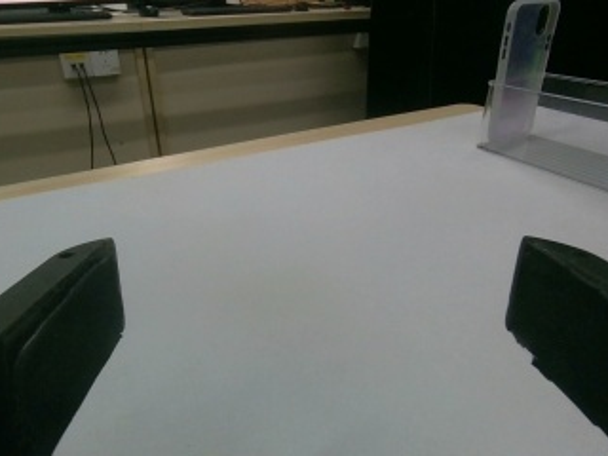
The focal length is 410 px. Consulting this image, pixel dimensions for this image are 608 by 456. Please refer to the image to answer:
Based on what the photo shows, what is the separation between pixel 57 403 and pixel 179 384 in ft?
0.454

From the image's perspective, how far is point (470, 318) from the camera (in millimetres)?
243

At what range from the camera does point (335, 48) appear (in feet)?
5.717

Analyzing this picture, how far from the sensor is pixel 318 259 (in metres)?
0.288

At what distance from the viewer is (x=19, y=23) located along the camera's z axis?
3.774 feet

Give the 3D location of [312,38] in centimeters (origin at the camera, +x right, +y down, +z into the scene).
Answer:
(3.2, -76.0, 166.2)

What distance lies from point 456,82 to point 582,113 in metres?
0.926

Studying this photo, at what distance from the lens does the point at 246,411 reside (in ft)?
0.606

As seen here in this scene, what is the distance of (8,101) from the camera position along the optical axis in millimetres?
1136

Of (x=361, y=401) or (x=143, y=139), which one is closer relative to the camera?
(x=361, y=401)

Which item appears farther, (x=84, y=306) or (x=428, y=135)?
(x=428, y=135)

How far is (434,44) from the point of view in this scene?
125.4 centimetres

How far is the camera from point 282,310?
243 millimetres

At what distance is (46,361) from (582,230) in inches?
14.66

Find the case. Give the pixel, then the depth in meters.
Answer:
(523, 65), 0.464 meters

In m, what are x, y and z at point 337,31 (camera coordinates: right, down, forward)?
(0.117, -0.707, 1.492)

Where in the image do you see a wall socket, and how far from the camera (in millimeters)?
(90, 63), 1222 millimeters

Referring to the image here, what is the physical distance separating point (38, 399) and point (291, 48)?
172.8 centimetres
